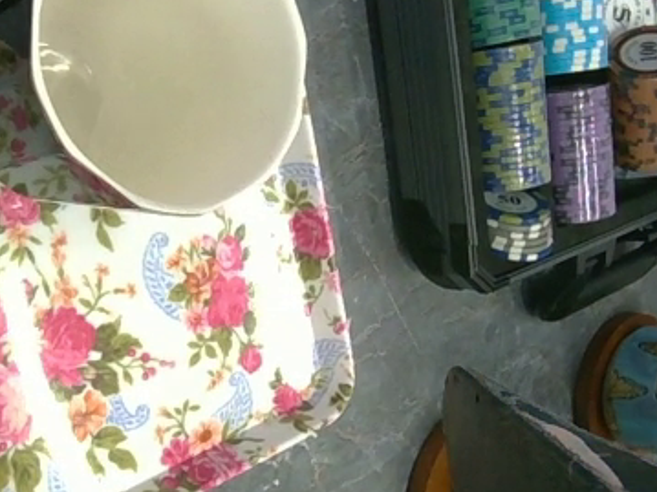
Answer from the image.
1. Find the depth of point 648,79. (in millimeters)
It's roughly 417 millimeters from the lens.
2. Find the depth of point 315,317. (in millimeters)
It's roughly 388 millimeters from the lens.
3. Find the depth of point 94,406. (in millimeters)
It's roughly 316 millimeters from the lens.
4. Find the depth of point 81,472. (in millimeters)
It's roughly 314 millimeters from the lens.
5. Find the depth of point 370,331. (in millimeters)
It's roughly 423 millimeters from the lens.
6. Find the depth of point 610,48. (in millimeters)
It's roughly 436 millimeters from the lens.
